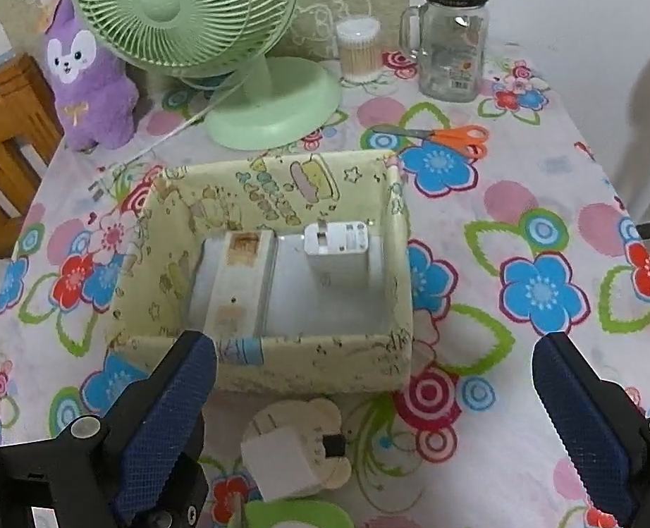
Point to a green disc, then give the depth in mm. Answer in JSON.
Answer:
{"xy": [306, 514], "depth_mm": 268}

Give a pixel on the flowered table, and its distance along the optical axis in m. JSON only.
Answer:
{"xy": [552, 229], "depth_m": 0.363}

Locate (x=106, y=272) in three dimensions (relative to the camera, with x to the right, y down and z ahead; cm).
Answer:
(-23.3, 1.4, 42.1)

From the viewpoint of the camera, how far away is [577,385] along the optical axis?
3.20 inches

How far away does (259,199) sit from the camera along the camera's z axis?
35.3cm

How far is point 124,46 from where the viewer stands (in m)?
0.33

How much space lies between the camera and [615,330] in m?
0.30

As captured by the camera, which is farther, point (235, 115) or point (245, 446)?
point (235, 115)

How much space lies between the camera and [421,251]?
14.79 inches

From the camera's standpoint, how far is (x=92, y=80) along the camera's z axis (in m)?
0.46

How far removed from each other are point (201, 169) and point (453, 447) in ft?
0.94

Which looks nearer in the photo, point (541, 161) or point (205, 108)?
point (541, 161)

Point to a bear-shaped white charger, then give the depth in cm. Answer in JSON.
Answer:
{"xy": [299, 447], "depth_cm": 27.2}

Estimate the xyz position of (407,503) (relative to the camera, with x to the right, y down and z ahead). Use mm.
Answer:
(53, 170, 268)

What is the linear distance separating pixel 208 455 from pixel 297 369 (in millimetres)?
125

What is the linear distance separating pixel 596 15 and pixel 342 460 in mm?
697

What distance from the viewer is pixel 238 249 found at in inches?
14.59

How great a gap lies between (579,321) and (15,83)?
2.523 ft

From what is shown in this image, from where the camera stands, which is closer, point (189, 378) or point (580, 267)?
point (189, 378)

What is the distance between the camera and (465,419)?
29.2 centimetres
